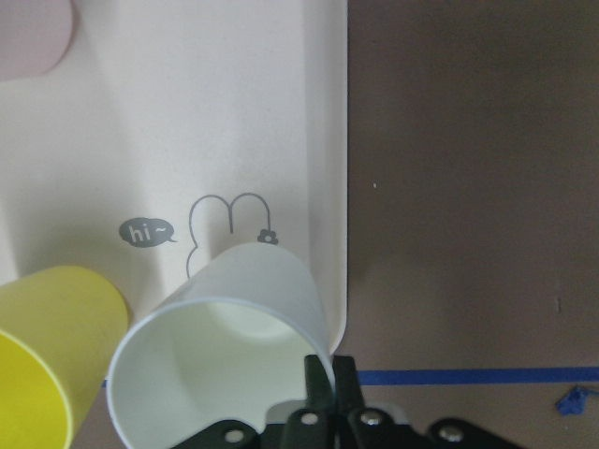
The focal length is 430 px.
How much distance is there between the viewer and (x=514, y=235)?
237 mm

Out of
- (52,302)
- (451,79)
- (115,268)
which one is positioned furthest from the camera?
(115,268)

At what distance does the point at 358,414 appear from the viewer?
11.5 centimetres

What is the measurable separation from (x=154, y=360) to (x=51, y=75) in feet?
0.494

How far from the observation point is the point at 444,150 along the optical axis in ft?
0.740

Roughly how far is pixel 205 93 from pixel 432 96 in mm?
114

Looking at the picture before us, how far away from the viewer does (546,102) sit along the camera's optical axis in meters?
0.219

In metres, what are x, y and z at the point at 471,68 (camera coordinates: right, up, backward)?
(0.084, 0.078, -0.215)

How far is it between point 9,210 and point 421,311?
235mm

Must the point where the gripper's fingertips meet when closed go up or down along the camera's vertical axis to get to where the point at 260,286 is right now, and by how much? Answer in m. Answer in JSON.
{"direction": "up", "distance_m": 0.036}

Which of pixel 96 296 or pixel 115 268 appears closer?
pixel 96 296

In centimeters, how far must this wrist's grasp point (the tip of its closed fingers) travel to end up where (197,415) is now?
5.9

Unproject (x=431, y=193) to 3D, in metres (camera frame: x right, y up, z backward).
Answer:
(0.069, 0.018, -0.232)

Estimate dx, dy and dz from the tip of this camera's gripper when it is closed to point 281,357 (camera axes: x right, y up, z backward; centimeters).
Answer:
(-2.2, -0.5, -4.6)

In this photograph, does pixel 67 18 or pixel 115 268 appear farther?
pixel 115 268

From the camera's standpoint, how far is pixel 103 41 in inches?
8.30

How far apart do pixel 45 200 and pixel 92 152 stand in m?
0.039

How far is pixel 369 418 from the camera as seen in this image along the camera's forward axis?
0.112 m

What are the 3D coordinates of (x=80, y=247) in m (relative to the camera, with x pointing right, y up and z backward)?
(-0.123, -0.012, -0.241)

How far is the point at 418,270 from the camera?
9.56 inches

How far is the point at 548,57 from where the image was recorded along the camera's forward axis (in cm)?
21.3

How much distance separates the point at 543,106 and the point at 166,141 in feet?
0.634

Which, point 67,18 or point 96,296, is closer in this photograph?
point 67,18

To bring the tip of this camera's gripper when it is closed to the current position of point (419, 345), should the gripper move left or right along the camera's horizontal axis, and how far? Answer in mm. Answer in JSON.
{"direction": "right", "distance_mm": 57}

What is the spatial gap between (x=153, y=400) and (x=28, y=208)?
5.46 inches

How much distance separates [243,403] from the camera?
0.603ft

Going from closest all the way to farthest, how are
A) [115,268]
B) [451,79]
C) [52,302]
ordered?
[52,302], [451,79], [115,268]
